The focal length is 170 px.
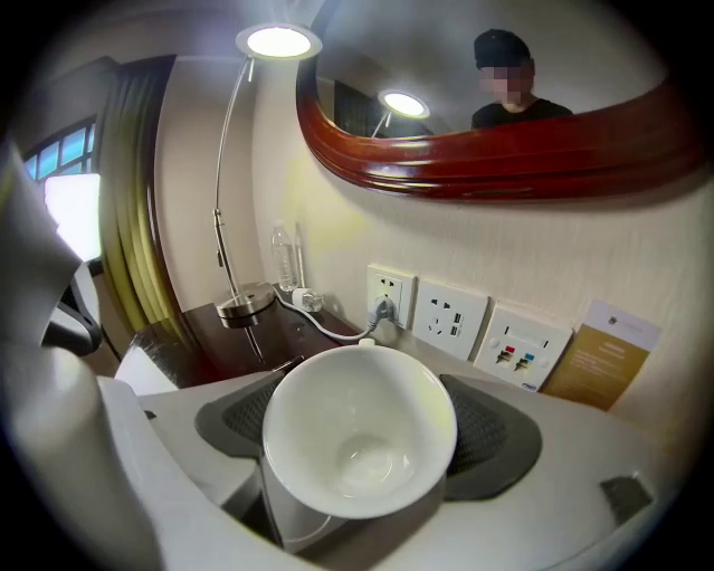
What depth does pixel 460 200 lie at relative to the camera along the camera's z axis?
140 millimetres

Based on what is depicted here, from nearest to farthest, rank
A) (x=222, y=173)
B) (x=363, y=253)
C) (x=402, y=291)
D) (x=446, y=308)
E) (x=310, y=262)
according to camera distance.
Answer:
(x=446, y=308)
(x=402, y=291)
(x=363, y=253)
(x=310, y=262)
(x=222, y=173)

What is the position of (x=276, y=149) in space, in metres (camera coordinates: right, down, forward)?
(-0.308, -0.520, 0.505)

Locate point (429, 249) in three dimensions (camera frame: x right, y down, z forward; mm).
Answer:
(90, -45, 197)

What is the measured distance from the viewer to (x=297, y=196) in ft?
1.440

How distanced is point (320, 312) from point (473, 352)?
329 mm

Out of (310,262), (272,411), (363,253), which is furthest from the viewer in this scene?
(310,262)

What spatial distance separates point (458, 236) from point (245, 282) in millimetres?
1187

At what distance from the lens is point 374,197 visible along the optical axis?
241mm

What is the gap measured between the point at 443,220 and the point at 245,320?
46.3cm

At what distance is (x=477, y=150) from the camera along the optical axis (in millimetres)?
106

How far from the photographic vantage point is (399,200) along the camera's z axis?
0.692ft

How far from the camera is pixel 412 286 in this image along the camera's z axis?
0.223 metres

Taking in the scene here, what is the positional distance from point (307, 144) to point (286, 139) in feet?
0.826

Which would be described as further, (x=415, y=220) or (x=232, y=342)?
(x=232, y=342)

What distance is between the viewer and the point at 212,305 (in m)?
0.445

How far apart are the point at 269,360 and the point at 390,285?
9.48 inches

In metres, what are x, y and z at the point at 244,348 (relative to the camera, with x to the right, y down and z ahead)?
(-0.222, 0.122, 0.283)

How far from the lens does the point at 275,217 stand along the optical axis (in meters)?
0.629

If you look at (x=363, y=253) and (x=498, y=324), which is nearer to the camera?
(x=498, y=324)

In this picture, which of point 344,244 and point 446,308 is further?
point 344,244

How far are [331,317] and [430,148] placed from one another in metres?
0.358

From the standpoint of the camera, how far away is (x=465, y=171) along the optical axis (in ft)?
0.396
